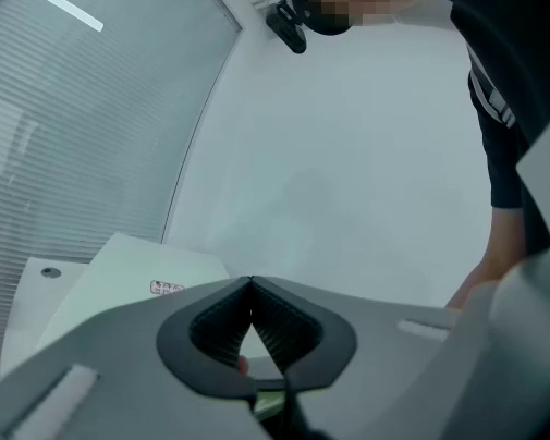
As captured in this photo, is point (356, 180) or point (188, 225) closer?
point (356, 180)

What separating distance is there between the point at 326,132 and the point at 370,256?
0.595m

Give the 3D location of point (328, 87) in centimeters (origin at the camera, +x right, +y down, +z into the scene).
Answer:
(31.2, -70.0, 71.2)

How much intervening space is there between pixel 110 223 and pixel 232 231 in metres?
0.597

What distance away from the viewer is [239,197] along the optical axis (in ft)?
2.939

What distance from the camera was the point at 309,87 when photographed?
2.459 ft

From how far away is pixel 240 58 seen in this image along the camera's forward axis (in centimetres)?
72.7

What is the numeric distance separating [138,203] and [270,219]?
0.613 meters

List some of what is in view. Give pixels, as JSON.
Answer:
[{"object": "folder", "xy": [130, 270]}]

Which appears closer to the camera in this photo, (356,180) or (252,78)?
(356,180)

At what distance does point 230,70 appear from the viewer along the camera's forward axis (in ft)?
2.327

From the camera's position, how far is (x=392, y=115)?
23.59 inches

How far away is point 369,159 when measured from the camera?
0.650 m

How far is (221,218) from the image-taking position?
0.940 meters

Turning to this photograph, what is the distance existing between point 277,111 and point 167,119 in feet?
1.954

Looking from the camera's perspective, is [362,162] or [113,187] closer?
[113,187]

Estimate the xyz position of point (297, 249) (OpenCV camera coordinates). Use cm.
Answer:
(10.6, 13.8, 76.2)

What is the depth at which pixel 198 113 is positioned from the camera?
0.668 meters
